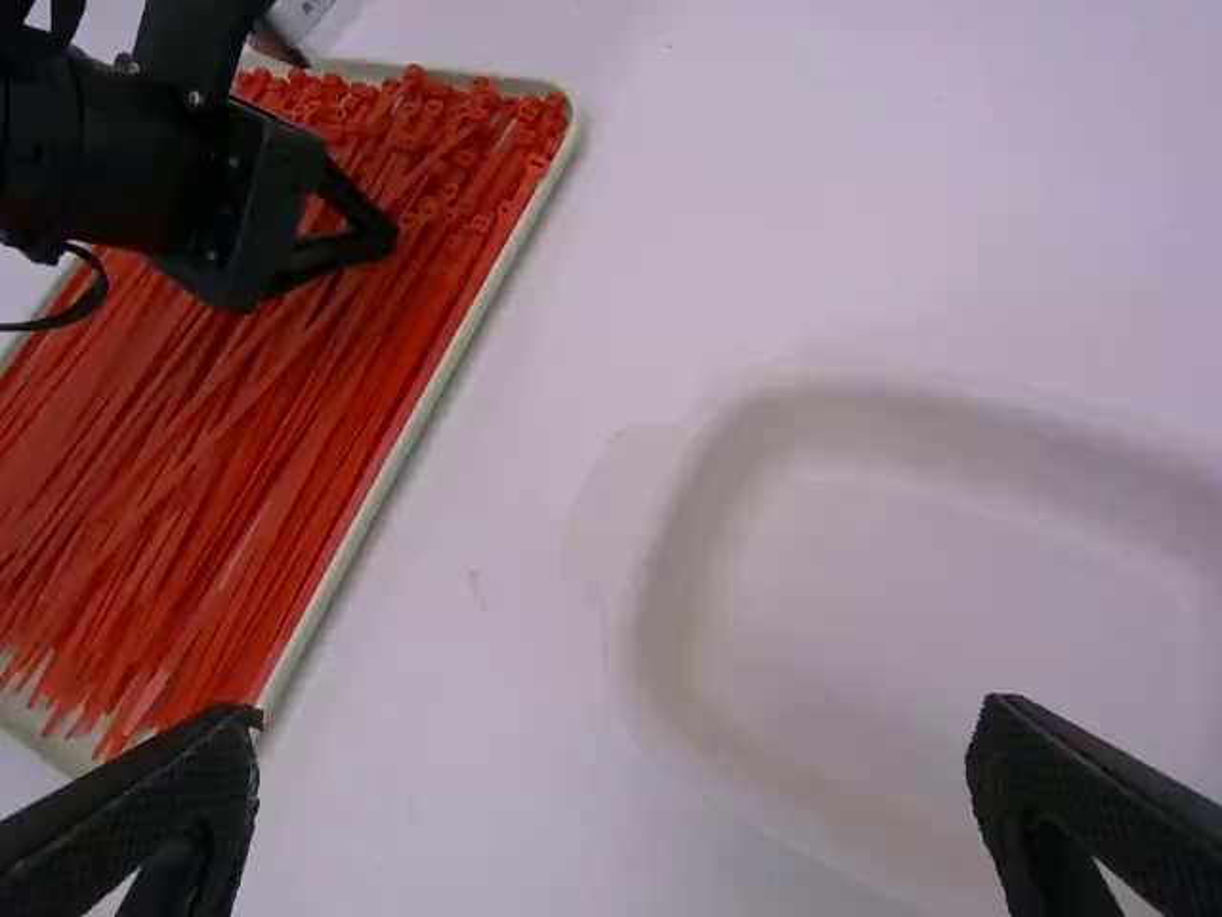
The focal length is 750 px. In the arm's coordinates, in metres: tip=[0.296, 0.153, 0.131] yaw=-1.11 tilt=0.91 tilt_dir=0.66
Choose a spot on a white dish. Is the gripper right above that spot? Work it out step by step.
White dish: at (917, 593)
Where the gripper would land: (739, 782)
Gap right in the image ≈ 0.061 m
Gap up in the image ≈ 0.059 m
Image right, in the arm's axes = (cos(yaw), sin(yaw)) = (cos(-1.11), sin(-1.11)) = (0.445, -0.896)
Image up, in the arm's axes = (-sin(yaw), cos(yaw)) = (0.896, 0.445)
Move = gap right · image right + gap up · image up = 0.061 · (0.445, -0.896) + 0.059 · (0.896, 0.445) = (0.080, -0.028) m
New position = tip + move = (0.296, 0.153) + (0.080, -0.028) = (0.376, 0.125) m
Distance to move = √(0.080² + (-0.028)²) = 0.085 m
Lined up (within 0.02 m)? 0.085 ≥ 0.02, so no
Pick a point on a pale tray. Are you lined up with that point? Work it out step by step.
Pale tray: at (287, 425)
Where the gripper would land: (739, 782)
Gap right in the image ≈ -0.189 m
Gap up in the image ≈ 0.148 m
Image right, in the arm's axes = (cos(yaw), sin(yaw)) = (cos(-1.11), sin(-1.11)) = (0.445, -0.896)
Image up, in the arm's axes = (-sin(yaw), cos(yaw)) = (0.896, 0.445)
Move = gap right · image right + gap up · image up = -0.189 · (0.445, -0.896) + 0.148 · (0.896, 0.445) = (0.049, 0.235) m
New position = tip + move = (0.296, 0.153) + (0.049, 0.235) = (0.345, 0.388) m
Distance to move = √(0.049² + 0.235²) = 0.240 m
Lined up (within 0.02 m)? 0.240 ≥ 0.02, so no
